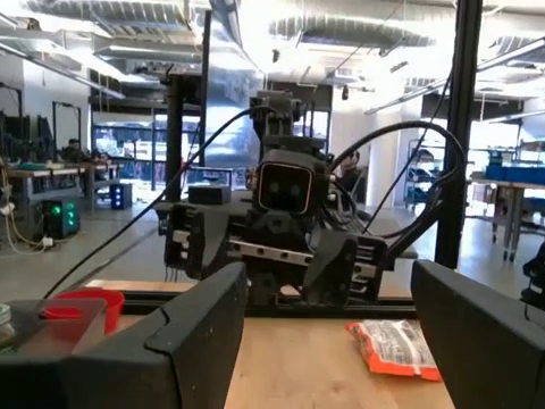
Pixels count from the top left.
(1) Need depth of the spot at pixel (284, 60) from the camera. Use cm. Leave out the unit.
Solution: 530.7
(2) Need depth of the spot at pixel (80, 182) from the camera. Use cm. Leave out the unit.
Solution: 537.2
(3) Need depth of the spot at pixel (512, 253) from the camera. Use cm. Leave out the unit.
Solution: 402.8
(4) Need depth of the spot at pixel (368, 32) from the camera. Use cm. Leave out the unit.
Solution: 419.7
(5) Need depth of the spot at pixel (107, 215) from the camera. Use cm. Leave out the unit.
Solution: 560.2
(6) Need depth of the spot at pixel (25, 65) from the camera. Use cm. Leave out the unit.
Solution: 502.4
